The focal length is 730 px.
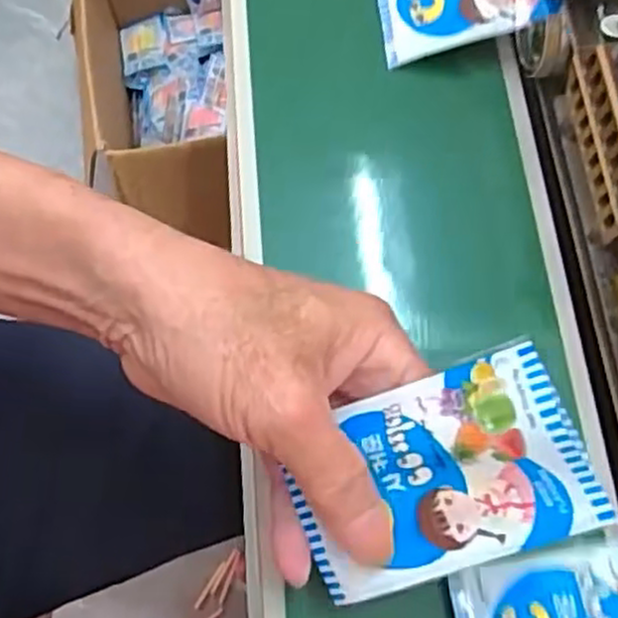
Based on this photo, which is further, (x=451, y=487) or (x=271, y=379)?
(x=451, y=487)

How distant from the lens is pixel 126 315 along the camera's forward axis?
0.835 ft

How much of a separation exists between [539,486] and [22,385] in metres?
0.329

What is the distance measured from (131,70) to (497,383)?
0.936 m

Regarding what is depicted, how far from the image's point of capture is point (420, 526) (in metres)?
0.268

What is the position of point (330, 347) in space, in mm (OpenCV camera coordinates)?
(7, 13, 256)

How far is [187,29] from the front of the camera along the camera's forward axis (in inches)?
41.89

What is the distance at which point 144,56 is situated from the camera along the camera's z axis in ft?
3.434

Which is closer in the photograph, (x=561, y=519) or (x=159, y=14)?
(x=561, y=519)

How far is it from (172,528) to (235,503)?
0.044 meters

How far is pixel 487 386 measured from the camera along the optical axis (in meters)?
0.257

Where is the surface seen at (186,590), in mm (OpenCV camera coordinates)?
(-151, 340, 931)

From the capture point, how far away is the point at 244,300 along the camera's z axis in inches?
9.61

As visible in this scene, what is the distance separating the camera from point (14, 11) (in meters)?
1.161

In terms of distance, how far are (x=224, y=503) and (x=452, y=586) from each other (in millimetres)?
227

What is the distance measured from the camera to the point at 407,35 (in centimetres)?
37.8

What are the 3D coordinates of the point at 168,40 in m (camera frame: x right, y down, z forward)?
(-0.214, -0.407, 1.064)

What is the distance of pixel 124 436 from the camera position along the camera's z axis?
0.482m

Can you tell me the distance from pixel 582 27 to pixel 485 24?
0.046 metres

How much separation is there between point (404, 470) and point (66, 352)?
0.937ft

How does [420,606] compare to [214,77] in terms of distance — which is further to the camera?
[214,77]

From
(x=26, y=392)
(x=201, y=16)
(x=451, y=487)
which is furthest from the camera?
(x=201, y=16)

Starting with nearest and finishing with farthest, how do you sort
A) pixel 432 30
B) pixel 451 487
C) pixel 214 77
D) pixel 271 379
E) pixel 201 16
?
pixel 271 379 < pixel 451 487 < pixel 432 30 < pixel 214 77 < pixel 201 16
